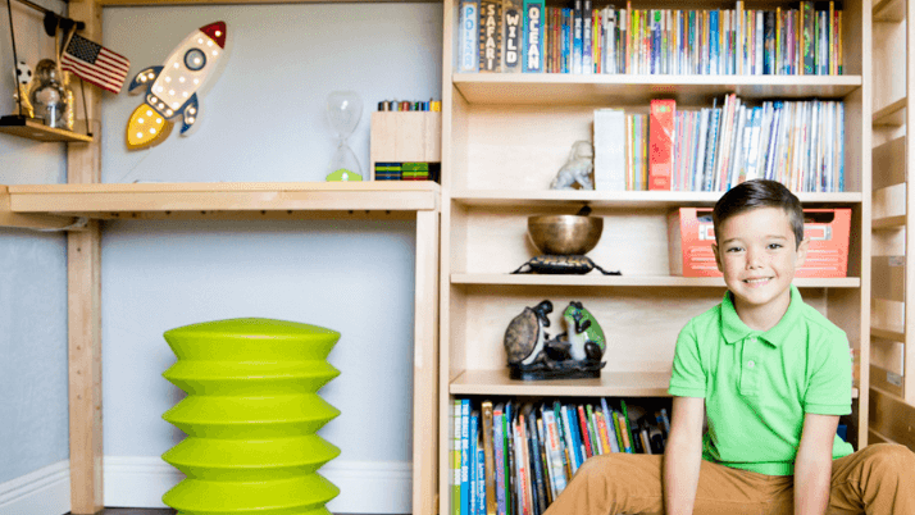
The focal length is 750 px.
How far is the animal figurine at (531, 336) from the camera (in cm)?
210.0
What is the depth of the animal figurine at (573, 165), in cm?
211.5
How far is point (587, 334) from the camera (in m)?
2.10
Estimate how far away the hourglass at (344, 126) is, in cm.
221.9
